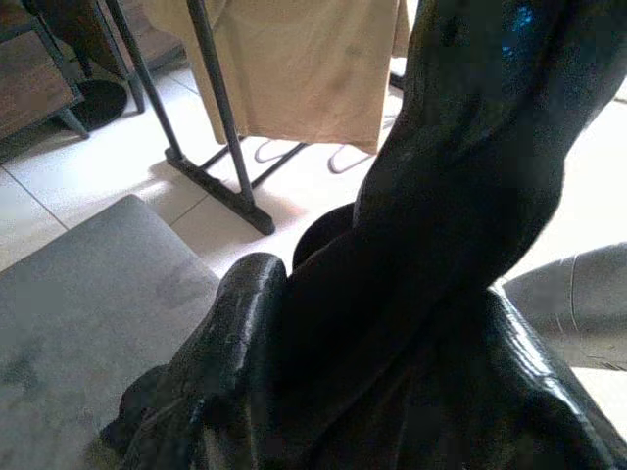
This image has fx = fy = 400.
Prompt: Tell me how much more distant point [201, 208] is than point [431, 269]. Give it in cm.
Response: 89.6

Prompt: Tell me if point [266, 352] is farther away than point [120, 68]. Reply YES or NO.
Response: NO

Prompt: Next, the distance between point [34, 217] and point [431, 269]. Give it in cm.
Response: 109.7

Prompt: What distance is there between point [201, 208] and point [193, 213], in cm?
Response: 2.4

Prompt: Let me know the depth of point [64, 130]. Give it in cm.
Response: 107.1

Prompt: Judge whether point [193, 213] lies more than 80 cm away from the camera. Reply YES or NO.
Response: YES

